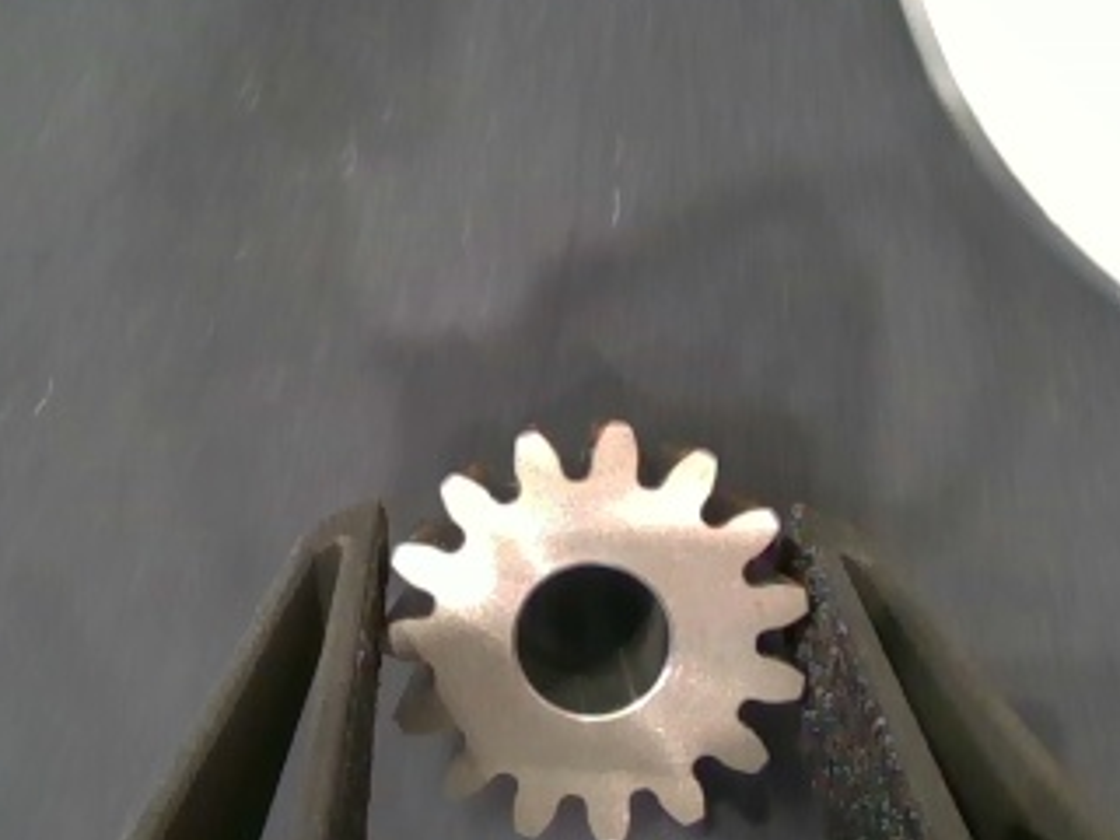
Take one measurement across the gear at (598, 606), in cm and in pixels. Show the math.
True span: about 4.1 cm
Opposite edges: (589, 820), (607, 424)
Span in the image = sqrt((607 - 589)^2 + (820 - 424)^2) = 396 px
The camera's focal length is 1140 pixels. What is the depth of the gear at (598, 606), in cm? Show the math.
Depth = focal length * true span / span in the image = 1140 * 4.1 / 396 = 11.8 cm
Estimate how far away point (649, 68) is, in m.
0.136
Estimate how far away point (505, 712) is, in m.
0.118
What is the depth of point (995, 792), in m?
0.087
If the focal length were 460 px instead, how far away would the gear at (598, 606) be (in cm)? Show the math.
Depth = focal length * true span / span in the image = 460 * 4.1 / 396 = 4.8 cm
